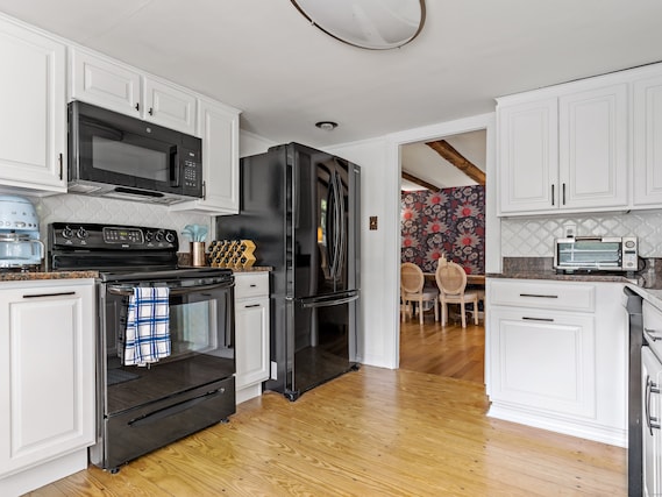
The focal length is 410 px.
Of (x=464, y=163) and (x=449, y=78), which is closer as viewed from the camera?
(x=449, y=78)

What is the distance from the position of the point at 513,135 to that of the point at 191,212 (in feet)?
7.82

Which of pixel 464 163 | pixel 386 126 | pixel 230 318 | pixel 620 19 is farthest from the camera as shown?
pixel 464 163

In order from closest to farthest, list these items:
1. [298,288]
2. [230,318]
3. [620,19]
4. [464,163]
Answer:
[620,19]
[230,318]
[298,288]
[464,163]

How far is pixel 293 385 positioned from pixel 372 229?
5.50 feet

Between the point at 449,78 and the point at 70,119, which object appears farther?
the point at 449,78

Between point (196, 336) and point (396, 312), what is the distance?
2.01 metres

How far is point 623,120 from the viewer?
2.55 metres

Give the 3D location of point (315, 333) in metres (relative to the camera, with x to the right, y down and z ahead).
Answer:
(-0.12, 0.65, 3.18)

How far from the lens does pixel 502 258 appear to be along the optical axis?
3.19 m

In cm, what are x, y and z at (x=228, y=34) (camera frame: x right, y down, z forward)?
(-52, -109, 209)

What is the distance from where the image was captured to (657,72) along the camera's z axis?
8.12 ft

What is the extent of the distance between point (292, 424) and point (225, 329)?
0.71 m

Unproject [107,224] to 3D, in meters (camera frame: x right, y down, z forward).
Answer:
(-1.41, -0.15, 2.57)

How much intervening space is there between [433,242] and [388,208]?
4.35m

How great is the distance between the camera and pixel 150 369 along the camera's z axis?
2077mm

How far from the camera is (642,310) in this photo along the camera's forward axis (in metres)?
1.80

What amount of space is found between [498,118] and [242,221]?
2015 mm

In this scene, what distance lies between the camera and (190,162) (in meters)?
2.72

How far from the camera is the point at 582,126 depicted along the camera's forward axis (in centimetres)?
267

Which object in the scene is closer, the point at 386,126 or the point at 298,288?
the point at 298,288

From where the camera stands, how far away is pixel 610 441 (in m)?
2.33

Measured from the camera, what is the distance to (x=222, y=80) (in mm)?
2645
